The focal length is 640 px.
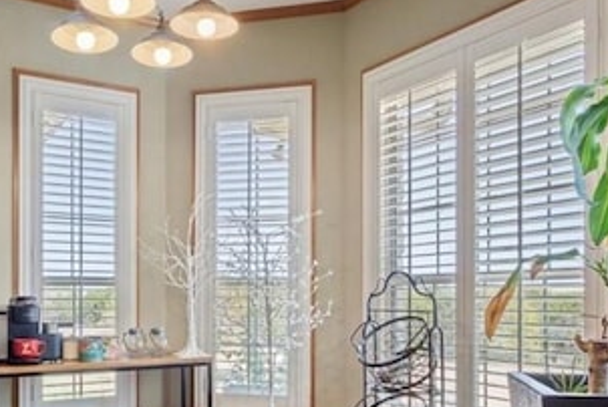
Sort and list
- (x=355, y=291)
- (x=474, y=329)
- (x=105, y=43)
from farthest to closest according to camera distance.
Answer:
1. (x=355, y=291)
2. (x=474, y=329)
3. (x=105, y=43)

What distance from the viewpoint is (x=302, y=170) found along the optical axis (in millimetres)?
3587

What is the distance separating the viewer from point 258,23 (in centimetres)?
373

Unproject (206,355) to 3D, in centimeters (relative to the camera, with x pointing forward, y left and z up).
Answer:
(326, 51, -80)

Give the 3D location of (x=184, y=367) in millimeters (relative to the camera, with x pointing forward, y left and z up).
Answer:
(3316, 645, -884)

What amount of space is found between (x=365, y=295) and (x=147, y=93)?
165 centimetres

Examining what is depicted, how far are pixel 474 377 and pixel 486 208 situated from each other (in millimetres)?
717

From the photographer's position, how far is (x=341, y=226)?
3535 mm

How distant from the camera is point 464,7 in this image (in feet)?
10.1

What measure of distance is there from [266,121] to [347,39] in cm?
61

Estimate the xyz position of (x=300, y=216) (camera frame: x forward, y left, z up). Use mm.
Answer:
(3496, 30, -79)

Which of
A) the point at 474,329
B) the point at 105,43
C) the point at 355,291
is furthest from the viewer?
the point at 355,291

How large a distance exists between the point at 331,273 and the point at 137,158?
125cm

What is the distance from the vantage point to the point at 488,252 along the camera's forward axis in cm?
282

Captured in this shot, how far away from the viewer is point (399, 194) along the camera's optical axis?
10.7 feet

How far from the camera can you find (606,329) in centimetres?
185

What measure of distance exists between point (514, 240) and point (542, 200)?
20 cm

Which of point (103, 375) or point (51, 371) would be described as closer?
point (51, 371)

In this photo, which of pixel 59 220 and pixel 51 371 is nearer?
pixel 51 371

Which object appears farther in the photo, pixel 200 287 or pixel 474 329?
pixel 200 287

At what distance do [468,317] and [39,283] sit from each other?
209cm

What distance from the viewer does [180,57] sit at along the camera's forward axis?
2508 millimetres

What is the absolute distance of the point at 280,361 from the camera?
3464 millimetres
